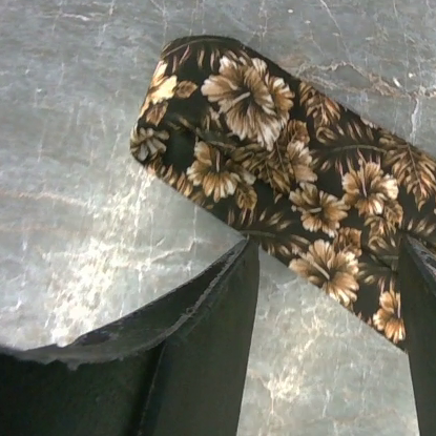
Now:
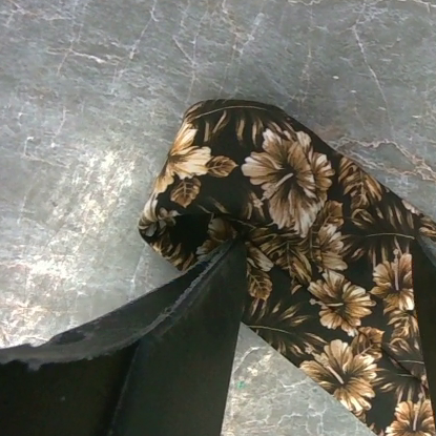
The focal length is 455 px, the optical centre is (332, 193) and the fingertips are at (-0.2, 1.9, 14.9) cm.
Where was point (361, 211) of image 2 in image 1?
[324, 129]
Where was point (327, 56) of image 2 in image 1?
out of view
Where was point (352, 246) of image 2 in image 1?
[320, 159]
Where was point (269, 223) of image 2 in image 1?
[229, 133]
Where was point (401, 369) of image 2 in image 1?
[381, 264]
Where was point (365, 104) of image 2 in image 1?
[319, 32]
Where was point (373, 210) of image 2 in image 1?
[334, 128]
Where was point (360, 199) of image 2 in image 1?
[322, 118]
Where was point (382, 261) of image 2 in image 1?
[349, 170]
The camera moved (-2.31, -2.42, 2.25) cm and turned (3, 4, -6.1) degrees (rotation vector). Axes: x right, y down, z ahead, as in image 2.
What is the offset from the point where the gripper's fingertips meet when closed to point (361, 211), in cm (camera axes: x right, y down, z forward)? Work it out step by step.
Same point in image 1: (324, 129)
Lens distortion: small
With the camera's turn undone = (324, 129) rotated by (-3, -4, 6.1) degrees = (298, 151)
Shift in x = 298 - 361 = -63 px
Pixels from centre = 298 - 332 = -34 px
Depth = (focal length × move right - pixels from centre × move ahead) / shift = (455 × (-2.31) - (-34) × 2.25) / (-63) = (-1051.05 - (-76.5)) / (-63) = -974.55 / (-63) = 15.5 cm
Right of the camera = (x - centre x) × depth / focal length = (361 - 332) × 15.5 / 455 = 1.0 cm
Down from the camera = (y - centre y) × depth / focal length = (211 - 193) × 15.5 / 455 = 0.6 cm
From the fingertips = (right, down, depth) - fingertips = (1.0, 0.6, 15.5) - (-0.2, 1.9, 14.9) = (1.2, -1.3, 0.6) cm
Would closing now pinch that exact spot? maybe
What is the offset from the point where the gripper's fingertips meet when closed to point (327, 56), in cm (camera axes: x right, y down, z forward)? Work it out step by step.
Same point in image 1: out of view, so can't triangulate
Depth ≈ 15.6 cm
Right of the camera = (x - centre x) × depth / focal length = (327 - 332) × 15.6 / 455 = -0.2 cm
Down from the camera = (y - centre y) × depth / focal length = (56 - 193) × 15.6 / 455 = -4.7 cm
From the fingertips = (right, down, depth) - fingertips = (-0.2, -4.7, 15.6) - (-0.2, 1.9, 14.9) = (0.0, -6.6, 0.7) cm
Would closing now pinch that exact spot? no
